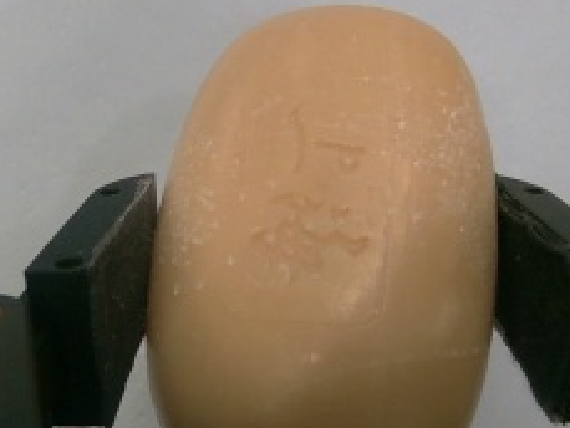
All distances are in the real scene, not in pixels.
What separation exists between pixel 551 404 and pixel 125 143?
0.408ft

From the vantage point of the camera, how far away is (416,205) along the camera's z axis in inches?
3.08

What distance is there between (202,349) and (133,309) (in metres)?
0.018

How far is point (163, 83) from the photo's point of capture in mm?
158

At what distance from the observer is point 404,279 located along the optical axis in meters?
0.074

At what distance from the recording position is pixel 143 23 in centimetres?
16.1

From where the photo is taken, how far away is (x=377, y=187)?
0.078 m

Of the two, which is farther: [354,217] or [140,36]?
[140,36]

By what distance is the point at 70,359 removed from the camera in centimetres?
7.4

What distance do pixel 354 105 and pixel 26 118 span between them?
0.113 m

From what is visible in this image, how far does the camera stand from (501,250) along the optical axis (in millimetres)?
94

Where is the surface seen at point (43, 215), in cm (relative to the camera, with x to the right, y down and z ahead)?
(-6.8, 0.0, 15.3)

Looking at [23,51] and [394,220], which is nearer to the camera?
[394,220]

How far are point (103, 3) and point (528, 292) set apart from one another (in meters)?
0.143

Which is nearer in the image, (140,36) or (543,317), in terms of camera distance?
(543,317)

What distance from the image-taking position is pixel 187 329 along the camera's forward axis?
0.078 m

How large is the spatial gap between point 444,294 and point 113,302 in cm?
4.8

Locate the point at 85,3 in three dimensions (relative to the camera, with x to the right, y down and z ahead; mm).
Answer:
(-60, -63, 163)

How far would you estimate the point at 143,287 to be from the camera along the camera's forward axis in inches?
3.62

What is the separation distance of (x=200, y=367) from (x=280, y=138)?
0.118 ft

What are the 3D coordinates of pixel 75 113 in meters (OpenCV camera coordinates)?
(-0.061, -0.029, 0.157)
